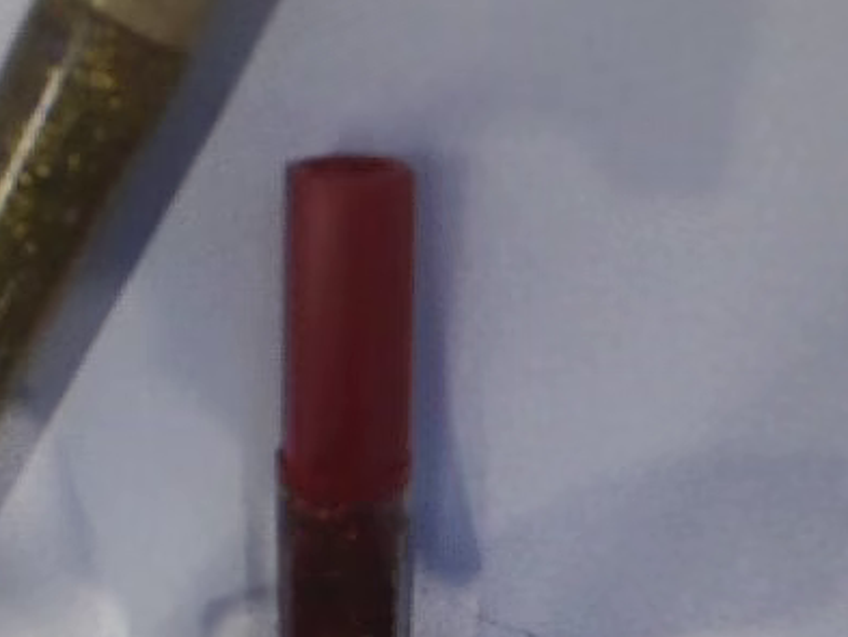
how far and which way, in camera directions (left/right, up/down, forward/back), is the gold glitter glue tube @ (96, 59) from the red cap @ (350, 273)? [mm]
22 left, 17 up, 6 back
Fingers open to 30mm. Is the red cap @ (350, 273) too wide for them? Return a boolean.
False
